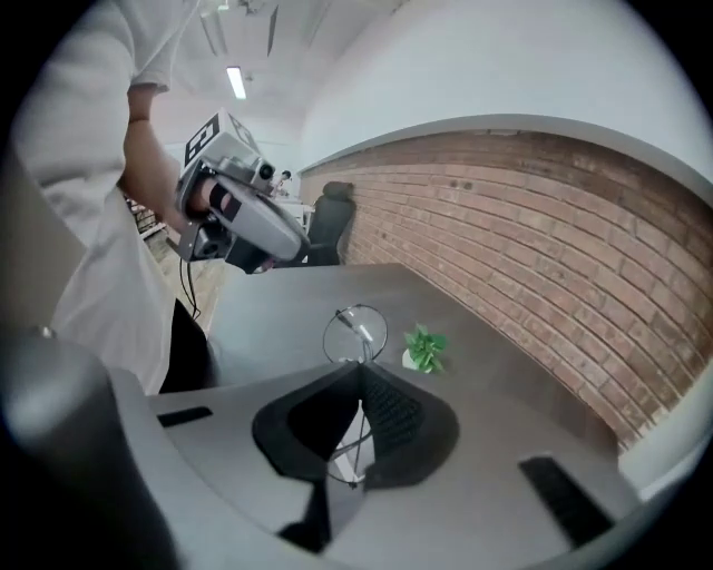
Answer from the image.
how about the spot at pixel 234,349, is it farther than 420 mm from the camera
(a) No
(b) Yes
a
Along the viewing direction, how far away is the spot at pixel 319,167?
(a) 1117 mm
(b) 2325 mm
b
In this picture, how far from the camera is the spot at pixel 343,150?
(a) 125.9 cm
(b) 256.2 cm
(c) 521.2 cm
a
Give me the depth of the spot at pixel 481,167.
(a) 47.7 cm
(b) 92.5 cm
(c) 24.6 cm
a
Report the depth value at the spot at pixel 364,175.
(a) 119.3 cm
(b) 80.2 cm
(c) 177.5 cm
a
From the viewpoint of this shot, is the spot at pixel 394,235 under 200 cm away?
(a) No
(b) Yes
b
